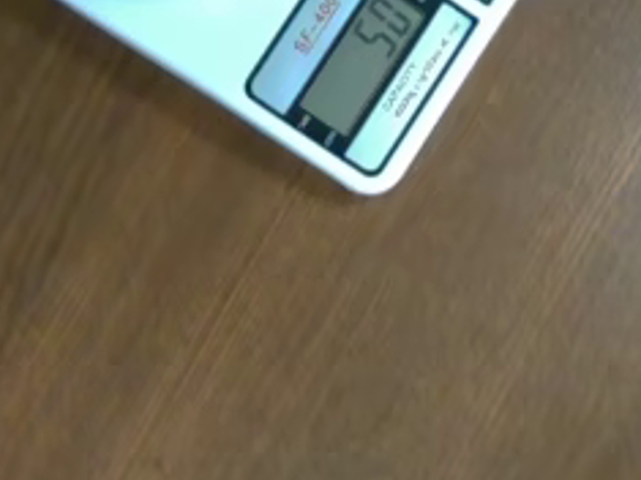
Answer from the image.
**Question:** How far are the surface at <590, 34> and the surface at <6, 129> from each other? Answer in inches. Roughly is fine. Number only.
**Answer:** 9

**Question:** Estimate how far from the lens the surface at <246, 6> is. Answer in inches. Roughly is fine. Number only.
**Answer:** 12

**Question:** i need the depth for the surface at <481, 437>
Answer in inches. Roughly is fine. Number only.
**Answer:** 13

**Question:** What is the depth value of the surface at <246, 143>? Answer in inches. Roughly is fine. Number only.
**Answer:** 13

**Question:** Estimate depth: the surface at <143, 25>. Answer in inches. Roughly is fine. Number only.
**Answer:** 12

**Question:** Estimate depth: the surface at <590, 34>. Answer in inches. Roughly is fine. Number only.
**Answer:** 13

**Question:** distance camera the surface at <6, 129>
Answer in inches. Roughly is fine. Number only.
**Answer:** 13

